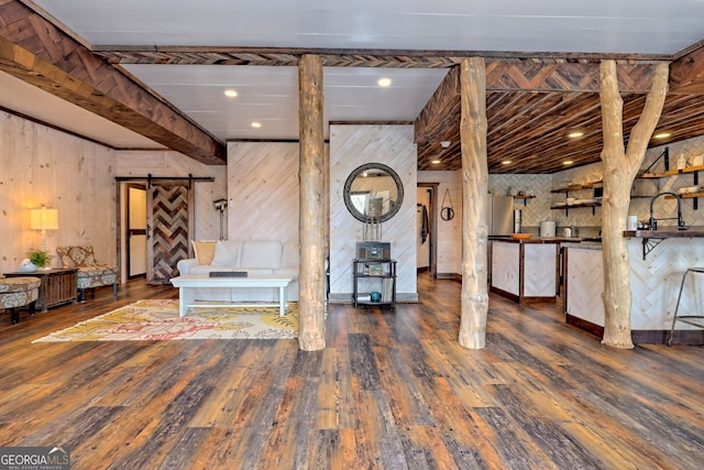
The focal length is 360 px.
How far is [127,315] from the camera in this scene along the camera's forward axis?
4738 mm

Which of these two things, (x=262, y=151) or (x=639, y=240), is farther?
(x=262, y=151)

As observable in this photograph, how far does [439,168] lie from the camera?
863 cm

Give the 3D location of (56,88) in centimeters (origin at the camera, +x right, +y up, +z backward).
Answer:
(-279, 138, -338)

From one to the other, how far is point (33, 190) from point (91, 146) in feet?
5.62

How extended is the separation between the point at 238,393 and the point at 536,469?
1826 millimetres

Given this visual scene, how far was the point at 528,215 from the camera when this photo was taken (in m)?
8.88

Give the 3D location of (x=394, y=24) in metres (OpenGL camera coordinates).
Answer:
(0.36, 1.77, -3.01)

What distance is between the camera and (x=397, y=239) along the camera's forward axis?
5785 mm

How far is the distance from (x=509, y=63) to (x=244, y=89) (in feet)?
9.93

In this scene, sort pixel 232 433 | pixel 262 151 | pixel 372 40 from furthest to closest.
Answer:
pixel 262 151
pixel 372 40
pixel 232 433

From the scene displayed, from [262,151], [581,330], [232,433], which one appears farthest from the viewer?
[262,151]

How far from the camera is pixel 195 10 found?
279 cm

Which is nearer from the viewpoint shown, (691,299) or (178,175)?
(691,299)

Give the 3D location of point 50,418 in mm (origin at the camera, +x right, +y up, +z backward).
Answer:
(-1791, -1089, -2119)

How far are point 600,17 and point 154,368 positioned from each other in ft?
15.1

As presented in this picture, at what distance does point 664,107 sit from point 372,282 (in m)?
4.34

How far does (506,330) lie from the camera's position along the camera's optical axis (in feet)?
13.3

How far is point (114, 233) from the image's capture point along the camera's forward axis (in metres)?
7.63

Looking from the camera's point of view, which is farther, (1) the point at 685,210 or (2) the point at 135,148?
(2) the point at 135,148

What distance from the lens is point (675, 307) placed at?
3.54 meters

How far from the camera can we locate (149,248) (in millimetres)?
7668

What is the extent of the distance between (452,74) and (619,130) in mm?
1733
